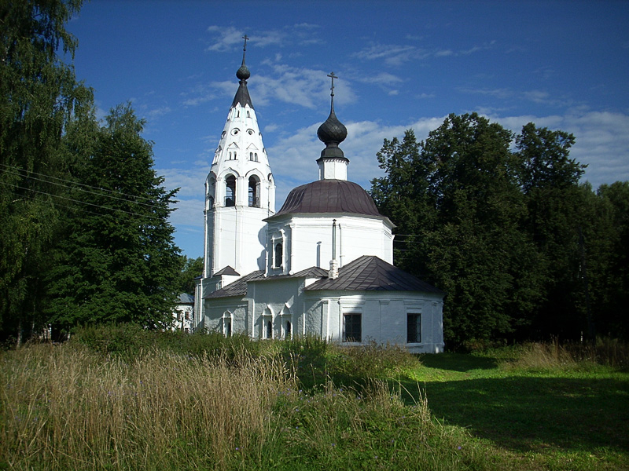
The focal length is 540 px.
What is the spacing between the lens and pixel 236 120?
3675 cm

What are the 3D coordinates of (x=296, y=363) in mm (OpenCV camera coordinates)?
(-374, 2715, 11484)

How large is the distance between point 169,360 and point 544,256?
25.6 m

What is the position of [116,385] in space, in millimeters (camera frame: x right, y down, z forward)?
(-2670, 2023, 7344)

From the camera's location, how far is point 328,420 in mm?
7480

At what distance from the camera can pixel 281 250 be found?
1164 inches

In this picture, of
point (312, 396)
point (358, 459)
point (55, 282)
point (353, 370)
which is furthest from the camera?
point (55, 282)

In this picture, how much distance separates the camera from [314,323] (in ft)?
81.8

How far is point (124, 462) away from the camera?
6.45m

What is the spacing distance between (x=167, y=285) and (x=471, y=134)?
66.1 ft

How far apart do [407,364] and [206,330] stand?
260 inches

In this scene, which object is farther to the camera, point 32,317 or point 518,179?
point 518,179

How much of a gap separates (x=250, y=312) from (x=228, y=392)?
22.0 m

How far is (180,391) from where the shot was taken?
736 cm

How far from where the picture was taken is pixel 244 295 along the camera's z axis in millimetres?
30844

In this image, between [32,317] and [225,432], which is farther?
[32,317]

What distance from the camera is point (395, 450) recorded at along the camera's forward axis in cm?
670

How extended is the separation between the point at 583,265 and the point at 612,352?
30.7ft

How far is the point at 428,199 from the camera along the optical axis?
33.3m

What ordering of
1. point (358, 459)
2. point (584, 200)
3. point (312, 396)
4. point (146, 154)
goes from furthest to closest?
1. point (584, 200)
2. point (146, 154)
3. point (312, 396)
4. point (358, 459)

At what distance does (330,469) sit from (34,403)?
3.74m

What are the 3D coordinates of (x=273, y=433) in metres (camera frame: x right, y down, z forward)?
(-0.54, 2.58, 7.07)
